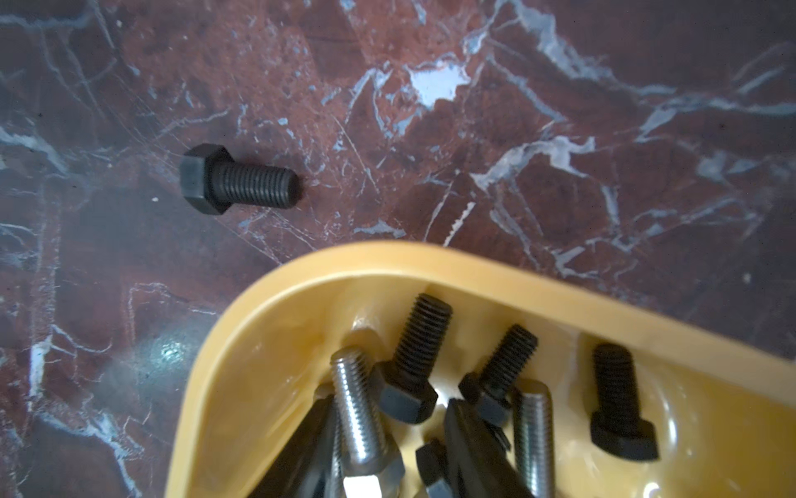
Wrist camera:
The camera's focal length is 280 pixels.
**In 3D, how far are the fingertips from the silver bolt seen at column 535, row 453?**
0.056m

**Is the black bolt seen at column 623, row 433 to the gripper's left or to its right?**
Right

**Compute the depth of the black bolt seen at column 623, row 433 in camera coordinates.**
0.093m

